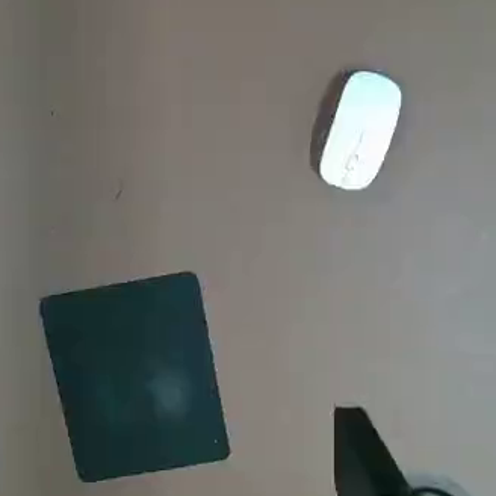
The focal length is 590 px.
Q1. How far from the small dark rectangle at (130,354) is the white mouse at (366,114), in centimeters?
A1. 33.5 centimeters

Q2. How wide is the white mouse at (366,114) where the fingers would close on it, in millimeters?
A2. 59 millimeters

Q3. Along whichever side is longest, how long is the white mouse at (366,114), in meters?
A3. 0.113 meters

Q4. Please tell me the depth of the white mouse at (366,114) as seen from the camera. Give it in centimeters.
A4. 55.2 centimeters

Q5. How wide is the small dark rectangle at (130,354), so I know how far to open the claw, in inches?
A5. 6.4 inches

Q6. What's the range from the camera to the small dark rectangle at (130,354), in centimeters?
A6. 60.3 centimeters

